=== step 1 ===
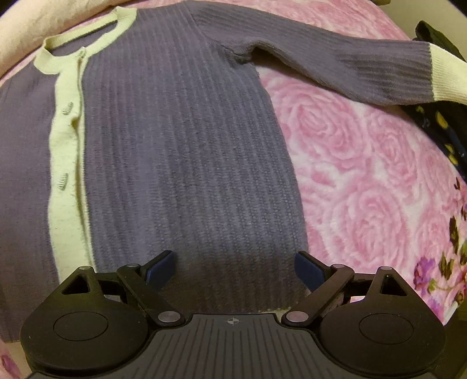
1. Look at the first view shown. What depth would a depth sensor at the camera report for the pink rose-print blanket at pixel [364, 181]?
Depth: 7.9 in.
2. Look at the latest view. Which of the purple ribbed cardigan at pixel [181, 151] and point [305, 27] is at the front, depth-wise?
The purple ribbed cardigan at pixel [181, 151], it seems.
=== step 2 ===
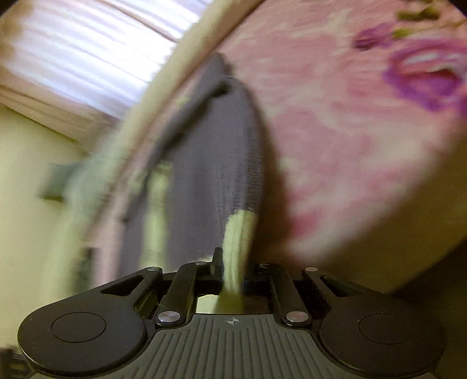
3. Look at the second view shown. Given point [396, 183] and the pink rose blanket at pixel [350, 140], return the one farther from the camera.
The pink rose blanket at pixel [350, 140], by depth.
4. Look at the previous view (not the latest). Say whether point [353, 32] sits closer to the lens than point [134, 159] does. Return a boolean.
False
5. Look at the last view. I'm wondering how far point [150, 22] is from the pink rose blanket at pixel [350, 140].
~76.0 in
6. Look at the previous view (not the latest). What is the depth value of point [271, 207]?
It's 6.7 in away.
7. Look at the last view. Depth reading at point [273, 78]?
Maybe 10.2 in.
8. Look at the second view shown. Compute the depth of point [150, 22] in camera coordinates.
I'd say 48.6 in.
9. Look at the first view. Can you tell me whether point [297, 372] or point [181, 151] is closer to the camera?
The closer one is point [297, 372].
